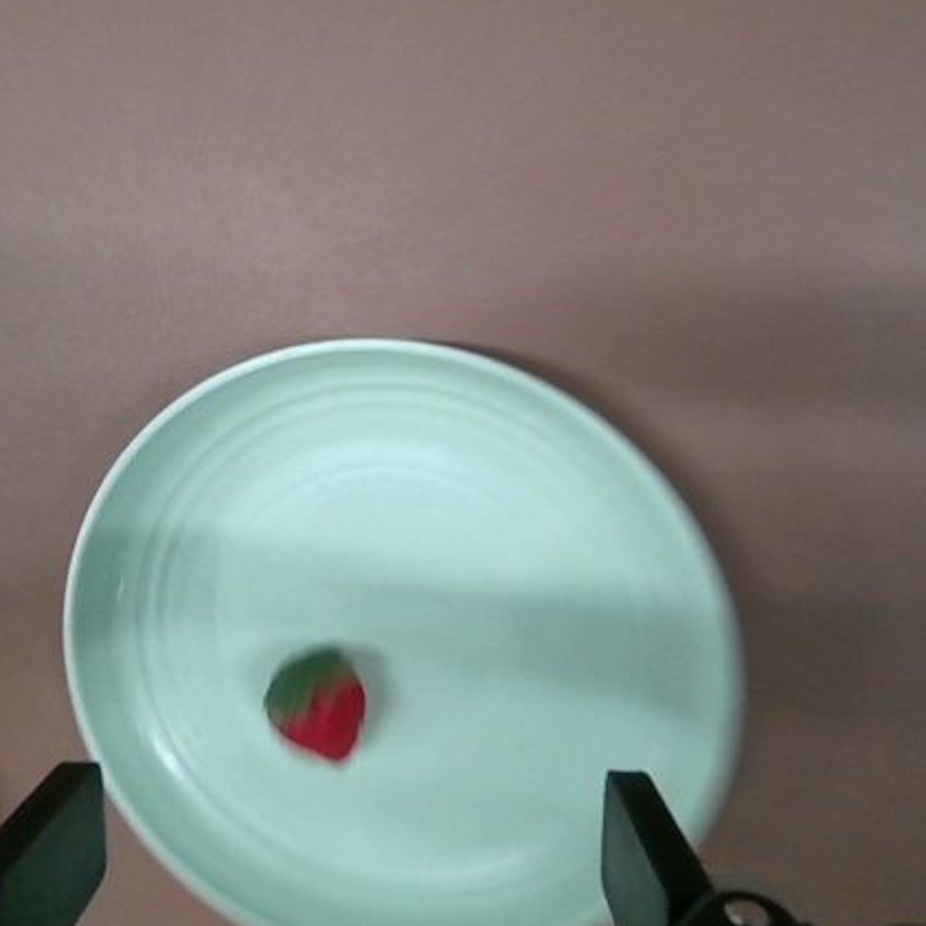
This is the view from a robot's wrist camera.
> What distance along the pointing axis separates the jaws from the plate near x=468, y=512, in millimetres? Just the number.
87
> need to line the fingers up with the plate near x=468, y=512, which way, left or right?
right
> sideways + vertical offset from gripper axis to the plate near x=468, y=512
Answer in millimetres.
28 to the right, then 50 up
